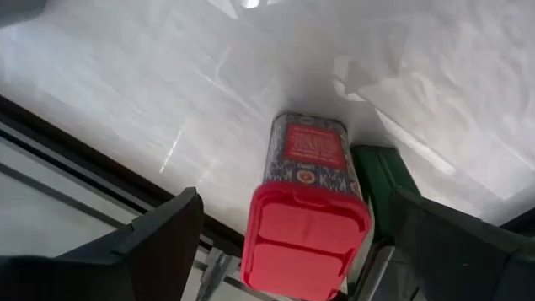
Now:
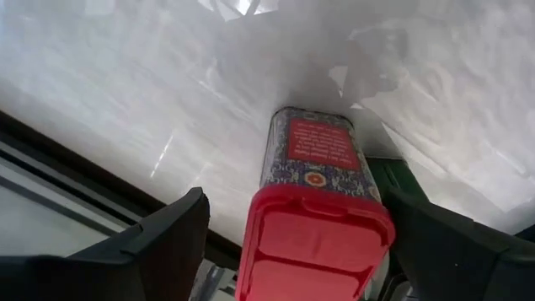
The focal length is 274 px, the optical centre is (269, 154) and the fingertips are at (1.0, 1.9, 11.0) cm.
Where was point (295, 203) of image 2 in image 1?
[288, 196]
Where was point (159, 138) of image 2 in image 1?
[170, 136]
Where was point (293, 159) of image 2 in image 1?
[288, 160]
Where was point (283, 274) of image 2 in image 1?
[280, 254]
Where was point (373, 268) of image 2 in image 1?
[354, 250]
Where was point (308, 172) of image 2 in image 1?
[300, 171]
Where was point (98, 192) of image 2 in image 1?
[116, 185]
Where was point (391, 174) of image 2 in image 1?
[383, 162]
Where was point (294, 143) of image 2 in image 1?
[290, 146]
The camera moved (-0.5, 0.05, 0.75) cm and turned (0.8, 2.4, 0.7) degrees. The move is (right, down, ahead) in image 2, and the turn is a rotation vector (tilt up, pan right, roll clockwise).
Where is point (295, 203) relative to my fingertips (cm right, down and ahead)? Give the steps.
Match in image 1: (288, 196)
Lens distortion: small
Corrected for the turn = (288, 196) rotated by (-0.8, -2.4, -0.7) degrees = (277, 200)
Parallax in x = 277 - 295 = -18 px
Pixels from centre = 277 - 269 = 8 px
Depth = (focal length * move right - pixels from centre * move ahead) / parallax = (274 * (-0.5) - 8 * 0.75) / (-18) = (-137 - 6) / (-18) = -143 / (-18) = 7.9 cm
Right of the camera = (x - centre x) * depth / focal length = (295 - 269) * 7.9 / 274 = 0.7 cm
Down from the camera = (y - centre y) * depth / focal length = (203 - 154) * 7.9 / 274 = 1.4 cm
From the fingertips = (right, down, depth) - fingertips = (0.7, 1.4, 7.9) - (1.0, 1.9, 11.0) = (-0.3, -0.5, -3.1) cm
Between the fingers? maybe
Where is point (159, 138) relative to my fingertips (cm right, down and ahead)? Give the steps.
Match in image 1: (170, 136)
Lens distortion: small
Corrected for the turn = (170, 136) rotated by (-0.8, -2.4, -0.7) degrees = (157, 141)
Parallax in y = 141 - 138 = 3 px, too small to triangulate
Estimated depth ~ 17.2 cm
Right of the camera = (x - centre x) * depth / focal length = (159 - 269) * 17.2 / 274 = -6.9 cm
Down from the camera = (y - centre y) * depth / focal length = (138 - 154) * 17.2 / 274 = -1.0 cm
From the fingertips = (right, down, depth) - fingertips = (-6.9, -1.0, 17.2) - (1.0, 1.9, 11.0) = (-7.9, -2.9, 6.2) cm
Between the fingers? no
